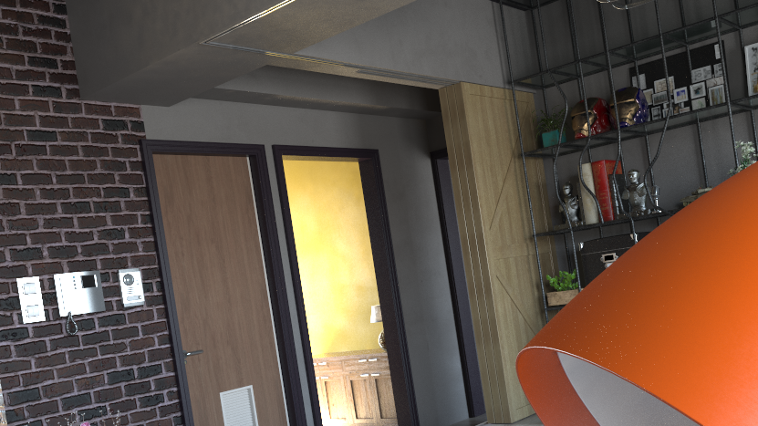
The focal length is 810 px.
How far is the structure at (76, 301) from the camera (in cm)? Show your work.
Edges: (66, 272), (74, 333)
Actual span ≈ 37.0 cm
Apparent span = √((74 - 66)² + (333 - 272)²) = 62 px
Depth = focal length × actual span / apparent span = 810 × 37.0 / 62 = 483.4 cm
